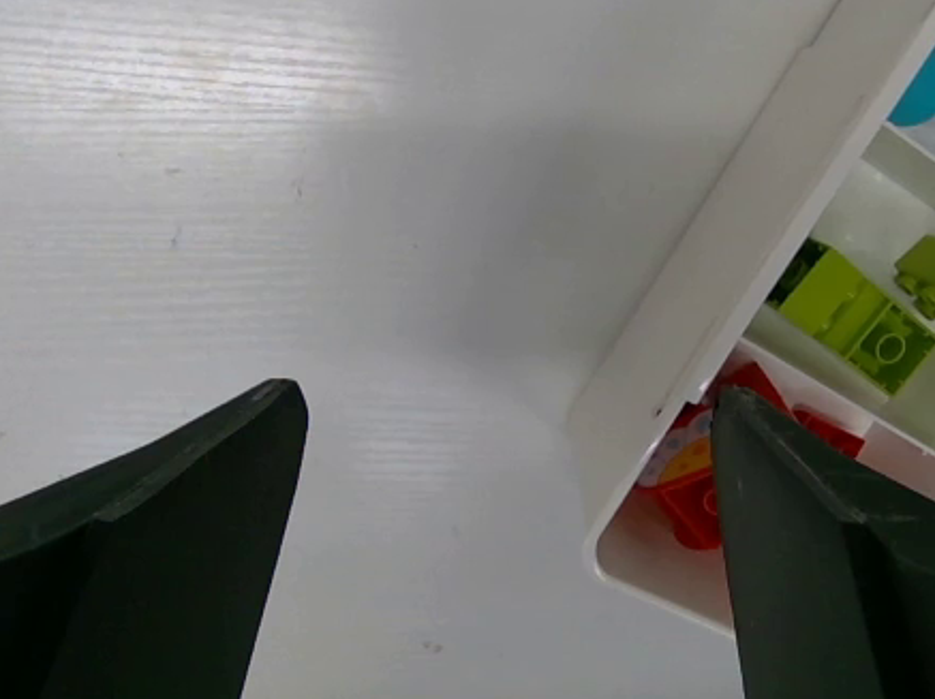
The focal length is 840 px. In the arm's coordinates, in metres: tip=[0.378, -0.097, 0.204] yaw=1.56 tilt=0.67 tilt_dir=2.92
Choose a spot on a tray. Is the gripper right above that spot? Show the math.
Tray: at (734, 259)
Spot straight below the gripper: (437, 242)
Error right in the image ≈ 0.095 m
Error up in the image ≈ 0.002 m
Image right, in the arm's axes = (cos(yaw), sin(yaw)) = (cos(1.56), sin(1.56)) = (0.011, 1.000)
Image up, in the arm's axes = (-sin(yaw), cos(yaw)) = (-1.000, 0.011)
Move = error right × image right + error up × image up = 0.095 × (0.011, 1.000) + 0.002 × (-1.000, 0.011) = (-0.001, 0.095) m
New position = tip + move = (0.378, -0.097) + (-0.001, 0.095) = (0.377, -0.002) m
Length of the move = √((-0.001)² + 0.095²) = 0.095 m
Lined up (within 0.02 m)? 0.095 ≥ 0.02, so no
